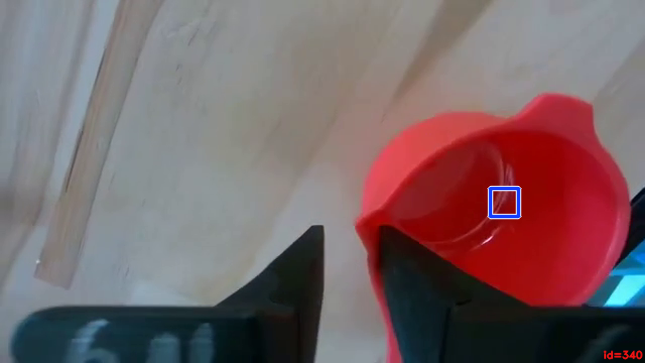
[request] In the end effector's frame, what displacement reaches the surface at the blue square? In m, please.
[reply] right by 0.066, up by 0.001, forward by 0.031
